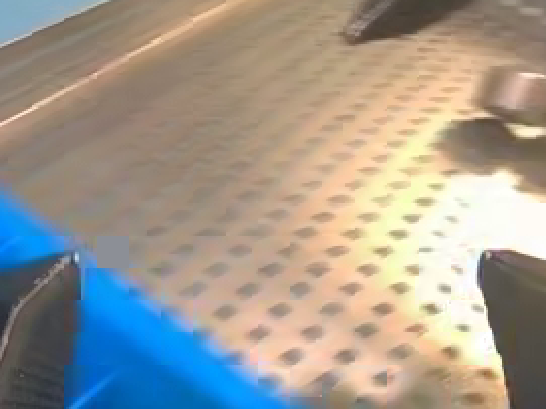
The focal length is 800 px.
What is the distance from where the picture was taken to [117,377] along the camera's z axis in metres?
0.203

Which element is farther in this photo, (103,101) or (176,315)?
(103,101)

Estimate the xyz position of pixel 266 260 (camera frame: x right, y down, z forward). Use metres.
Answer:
(-0.003, 0.022, 0.316)

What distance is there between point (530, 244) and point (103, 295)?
0.720 feet

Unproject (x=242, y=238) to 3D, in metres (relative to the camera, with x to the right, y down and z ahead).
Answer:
(-0.013, 0.014, 0.323)

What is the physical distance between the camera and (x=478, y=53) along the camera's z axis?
0.480m

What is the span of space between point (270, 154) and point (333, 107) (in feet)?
0.185

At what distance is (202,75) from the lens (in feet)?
1.327

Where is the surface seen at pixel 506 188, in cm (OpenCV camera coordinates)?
(10.9, -0.7, 38.6)

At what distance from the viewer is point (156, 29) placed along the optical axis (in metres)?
0.424

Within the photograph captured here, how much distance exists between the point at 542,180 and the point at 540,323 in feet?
1.056

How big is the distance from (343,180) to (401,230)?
1.46 inches

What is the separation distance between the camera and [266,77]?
1.366 ft

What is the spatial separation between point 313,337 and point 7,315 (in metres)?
0.218

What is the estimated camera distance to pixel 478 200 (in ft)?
1.229

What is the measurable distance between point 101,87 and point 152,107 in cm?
2.8

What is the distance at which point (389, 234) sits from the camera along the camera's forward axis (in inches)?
13.51

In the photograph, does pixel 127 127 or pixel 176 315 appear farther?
pixel 127 127

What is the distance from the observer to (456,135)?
411 millimetres

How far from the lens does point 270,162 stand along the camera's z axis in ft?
1.193
